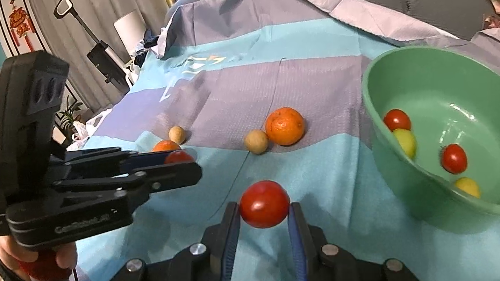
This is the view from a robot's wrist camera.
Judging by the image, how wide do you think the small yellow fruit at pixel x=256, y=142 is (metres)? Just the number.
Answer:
0.026
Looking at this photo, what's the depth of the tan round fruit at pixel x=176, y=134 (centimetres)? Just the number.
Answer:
28.4
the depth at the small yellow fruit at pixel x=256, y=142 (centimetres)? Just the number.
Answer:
22.5
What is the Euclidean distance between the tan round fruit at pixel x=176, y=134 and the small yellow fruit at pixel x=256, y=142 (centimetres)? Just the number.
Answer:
13.2
